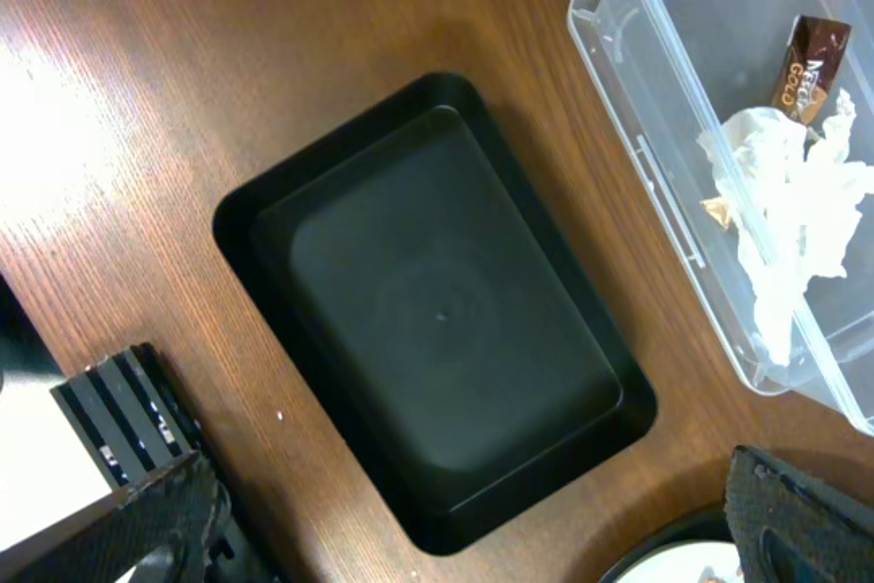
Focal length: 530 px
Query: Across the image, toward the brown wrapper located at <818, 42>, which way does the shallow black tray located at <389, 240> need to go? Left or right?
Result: right
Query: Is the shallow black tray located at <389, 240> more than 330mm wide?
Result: No
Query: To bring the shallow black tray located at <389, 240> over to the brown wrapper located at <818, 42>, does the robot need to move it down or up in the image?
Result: up
